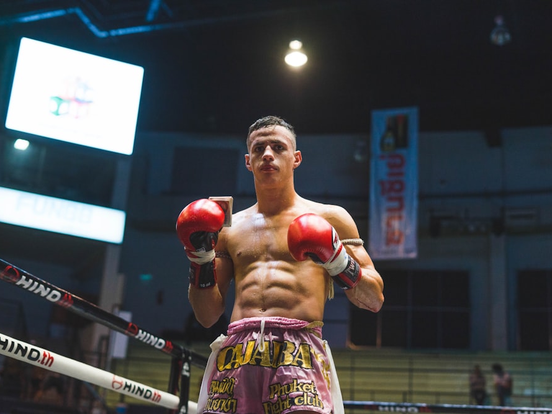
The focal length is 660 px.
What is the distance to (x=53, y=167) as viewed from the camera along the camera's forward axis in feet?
46.0

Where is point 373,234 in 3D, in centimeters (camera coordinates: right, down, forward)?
(183, 51, 1242)

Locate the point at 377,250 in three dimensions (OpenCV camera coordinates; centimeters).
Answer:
(188, 81, 1229)

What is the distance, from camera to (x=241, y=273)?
2.48 metres

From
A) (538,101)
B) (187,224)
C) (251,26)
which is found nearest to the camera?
(187,224)

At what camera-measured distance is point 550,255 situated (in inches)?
570

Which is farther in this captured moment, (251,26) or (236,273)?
(251,26)

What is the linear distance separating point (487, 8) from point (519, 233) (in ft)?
20.8

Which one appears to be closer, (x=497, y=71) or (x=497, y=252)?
(x=497, y=71)

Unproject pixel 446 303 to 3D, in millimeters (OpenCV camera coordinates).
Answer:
(3778, 2137, 14689)

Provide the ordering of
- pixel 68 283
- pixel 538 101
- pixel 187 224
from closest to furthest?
pixel 187 224 < pixel 538 101 < pixel 68 283

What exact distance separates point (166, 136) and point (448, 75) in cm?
735

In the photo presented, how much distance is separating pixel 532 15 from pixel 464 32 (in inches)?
42.3

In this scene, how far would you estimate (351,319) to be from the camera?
1482 centimetres

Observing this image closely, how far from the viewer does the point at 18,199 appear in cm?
1050

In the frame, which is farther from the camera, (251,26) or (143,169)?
(143,169)

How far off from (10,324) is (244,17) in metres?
8.80

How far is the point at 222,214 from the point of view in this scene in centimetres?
223

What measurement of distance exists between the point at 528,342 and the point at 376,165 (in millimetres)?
5148

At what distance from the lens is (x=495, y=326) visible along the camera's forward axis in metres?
14.1

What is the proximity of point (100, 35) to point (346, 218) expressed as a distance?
8.78 meters

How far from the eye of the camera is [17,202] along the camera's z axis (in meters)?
10.5

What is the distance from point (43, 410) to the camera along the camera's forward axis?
686 cm
